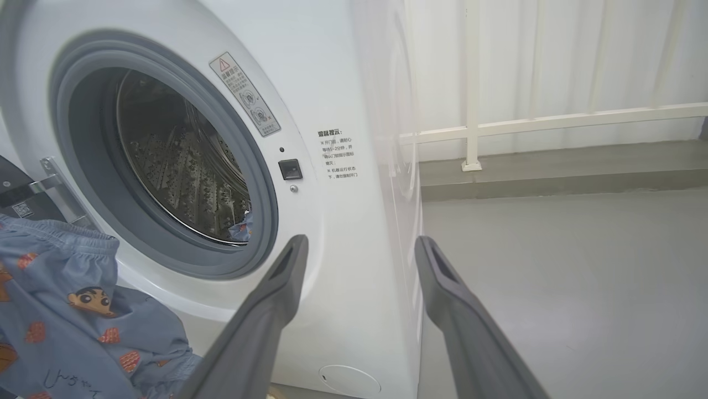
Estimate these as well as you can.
closer to camera: the spot at column 343, row 35 or the spot at column 262, row 253?
spot at column 343, row 35
Which is further into the scene, the spot at column 298, row 356 or the spot at column 514, row 174?
spot at column 514, row 174
Which is farther out, the spot at column 319, row 187 or the spot at column 386, row 343?
spot at column 386, row 343
